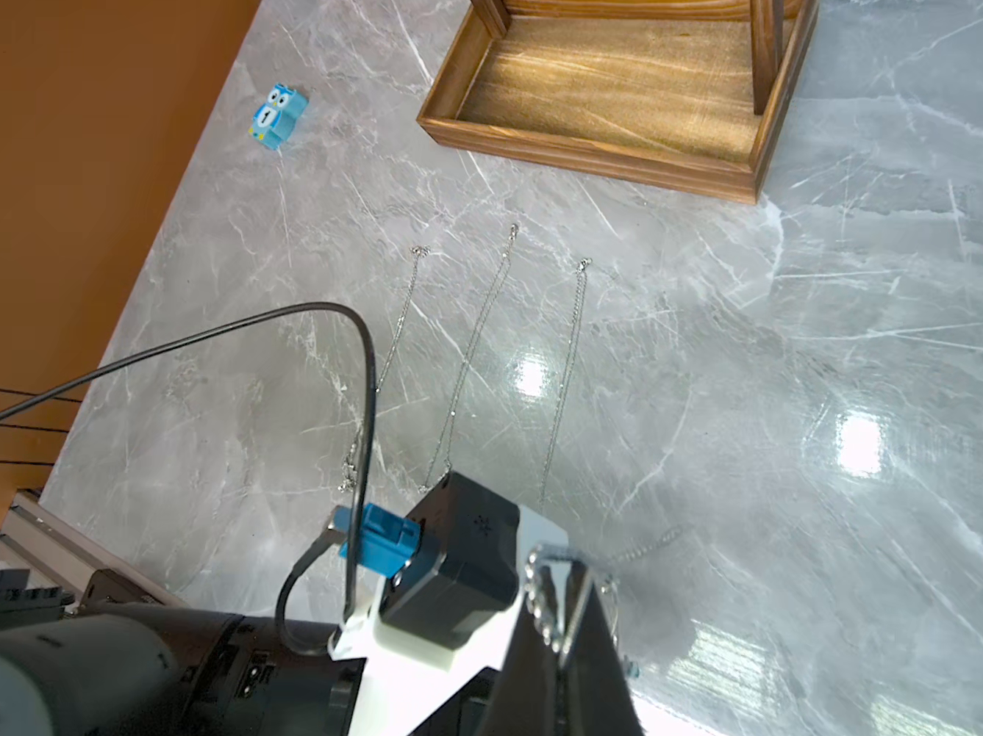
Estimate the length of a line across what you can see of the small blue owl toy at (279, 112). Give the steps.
True span ~ 7.0 cm
Edge pixels: (260, 142), (294, 90)
Span in pixels = sqrt((294 - 260)**2 + (142 - 90)**2) = 62 px
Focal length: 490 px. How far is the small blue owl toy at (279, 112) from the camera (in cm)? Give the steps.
Depth = focal length * true span / span in pixels = 490 * 7.0 / 62 = 55.3 cm
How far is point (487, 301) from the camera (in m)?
0.406
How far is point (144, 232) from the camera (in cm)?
66.2
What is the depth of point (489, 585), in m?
0.132
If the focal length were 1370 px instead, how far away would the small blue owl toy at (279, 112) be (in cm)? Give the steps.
Depth = focal length * true span / span in pixels = 1370 * 7.0 / 62 = 154.7 cm
